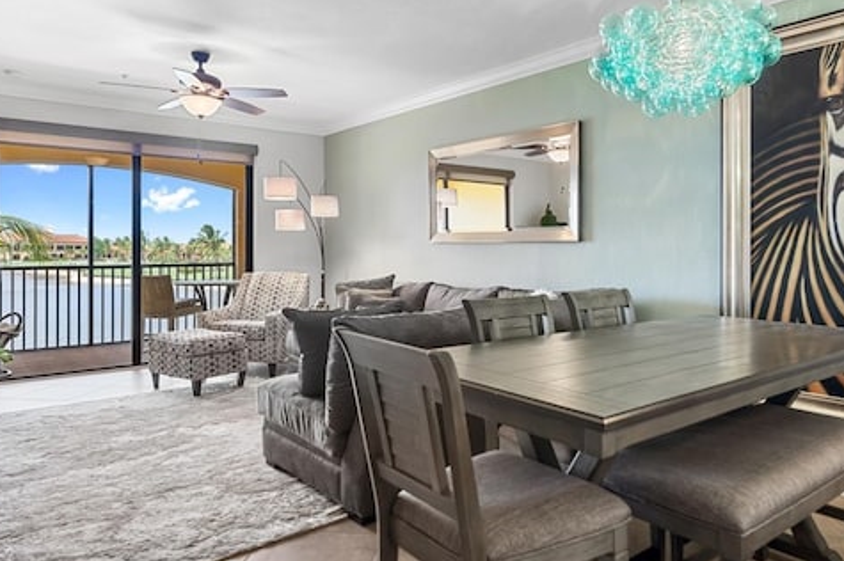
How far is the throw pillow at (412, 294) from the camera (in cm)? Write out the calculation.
Edge pixels: (392, 292), (428, 292)
True size ≈ 31.2 cm
Size in pixels = 428 - 392 = 36 px
Focal length ≈ 610 px
Depth = focal length * true size / size in pixels = 610 * 31.2 / 36 = 528.7 cm
